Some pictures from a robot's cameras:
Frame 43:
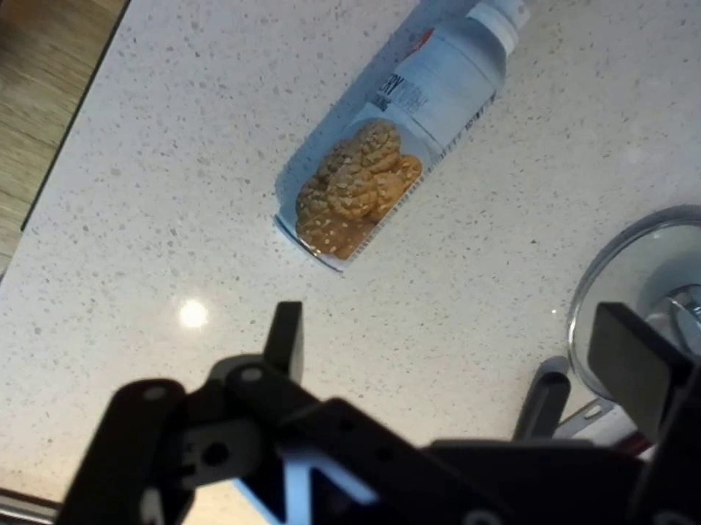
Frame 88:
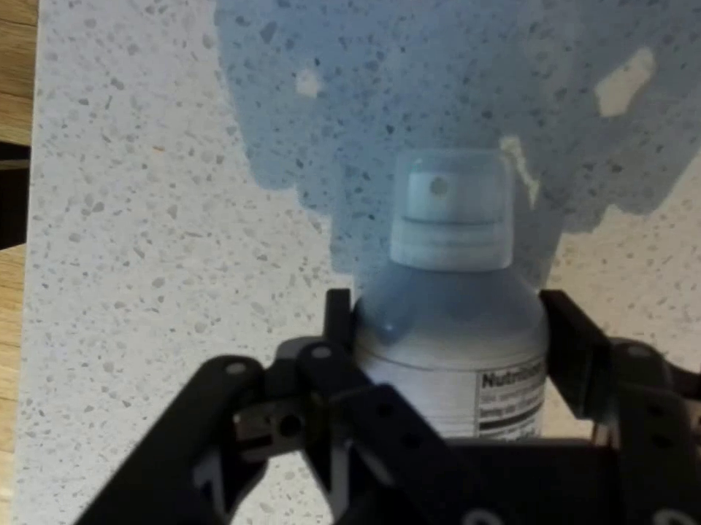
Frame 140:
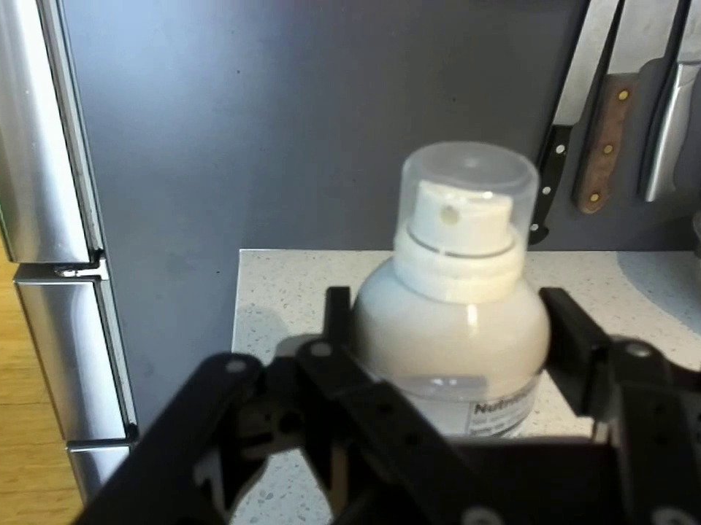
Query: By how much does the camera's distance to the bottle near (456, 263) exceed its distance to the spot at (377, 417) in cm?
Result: 4.5 cm.
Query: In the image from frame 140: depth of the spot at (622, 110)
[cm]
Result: 42.8 cm.
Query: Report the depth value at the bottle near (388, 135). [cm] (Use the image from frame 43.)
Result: 29.8 cm.
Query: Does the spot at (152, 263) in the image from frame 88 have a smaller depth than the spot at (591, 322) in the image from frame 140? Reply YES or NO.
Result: NO.
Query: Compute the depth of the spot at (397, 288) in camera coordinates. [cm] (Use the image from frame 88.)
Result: 14.5 cm.
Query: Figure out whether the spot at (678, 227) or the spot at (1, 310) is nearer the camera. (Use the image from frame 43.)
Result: The spot at (1, 310).
